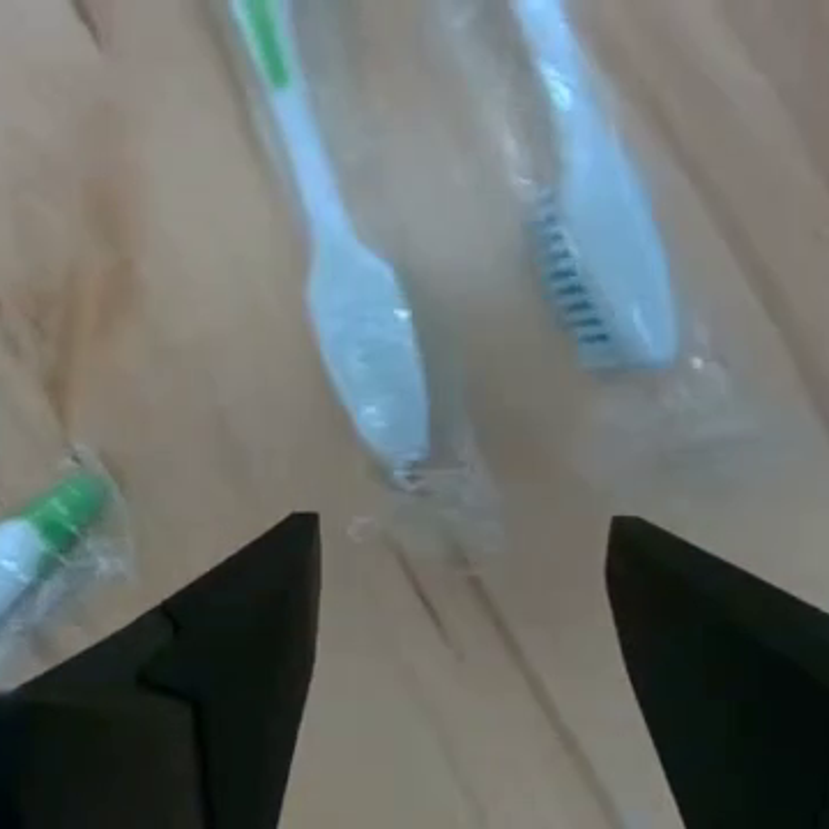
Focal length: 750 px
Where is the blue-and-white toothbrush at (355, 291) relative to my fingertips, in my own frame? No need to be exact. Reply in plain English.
Head 2 centimeters left, 3 centimeters up and 2 centimeters forward.

